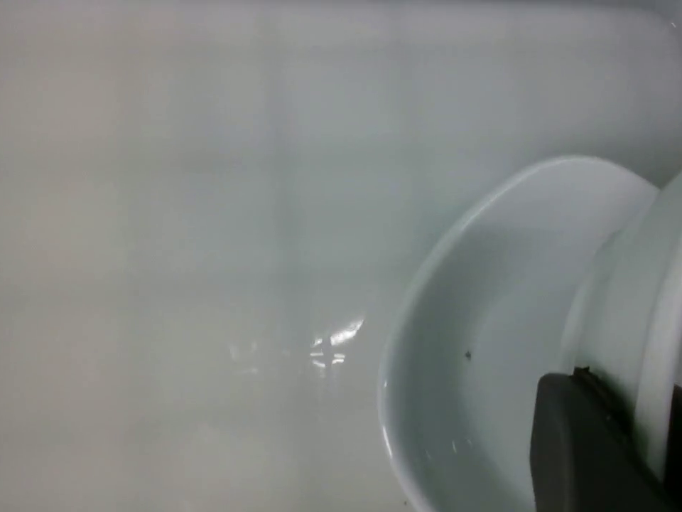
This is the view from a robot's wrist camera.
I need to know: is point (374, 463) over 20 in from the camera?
no
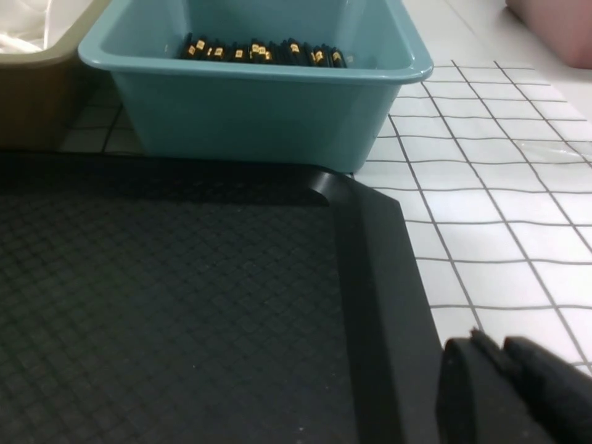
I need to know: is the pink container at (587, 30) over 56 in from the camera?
no
